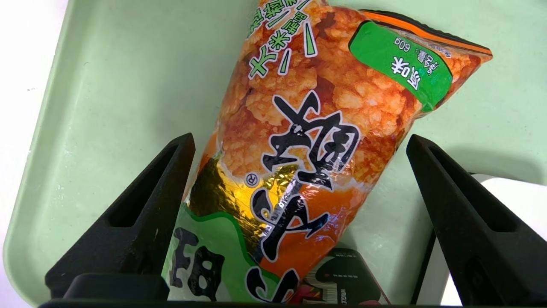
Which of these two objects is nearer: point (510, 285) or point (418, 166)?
point (510, 285)

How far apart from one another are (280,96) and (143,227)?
0.051 metres

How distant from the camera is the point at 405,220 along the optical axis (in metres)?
0.137

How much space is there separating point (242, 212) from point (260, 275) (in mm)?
21

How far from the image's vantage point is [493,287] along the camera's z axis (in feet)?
0.224

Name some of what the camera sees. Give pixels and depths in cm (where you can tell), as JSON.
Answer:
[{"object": "black gum box", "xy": [346, 277]}, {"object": "orange snack bag", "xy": [307, 141], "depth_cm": 8.0}]

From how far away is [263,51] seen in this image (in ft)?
0.282

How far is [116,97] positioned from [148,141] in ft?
0.086

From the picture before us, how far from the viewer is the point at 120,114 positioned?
13.6 centimetres

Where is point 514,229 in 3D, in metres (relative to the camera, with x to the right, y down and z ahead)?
(0.064, 0.020, 0.074)

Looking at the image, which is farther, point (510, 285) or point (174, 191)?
point (174, 191)

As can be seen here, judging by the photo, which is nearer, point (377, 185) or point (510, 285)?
point (510, 285)

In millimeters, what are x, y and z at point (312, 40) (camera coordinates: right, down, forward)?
(11, -34, 81)

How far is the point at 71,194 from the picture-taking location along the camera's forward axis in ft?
0.482

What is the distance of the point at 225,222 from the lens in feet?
0.286

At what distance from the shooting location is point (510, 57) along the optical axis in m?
0.120

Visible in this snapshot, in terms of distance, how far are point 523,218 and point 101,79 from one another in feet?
0.635

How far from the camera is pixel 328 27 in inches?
3.18
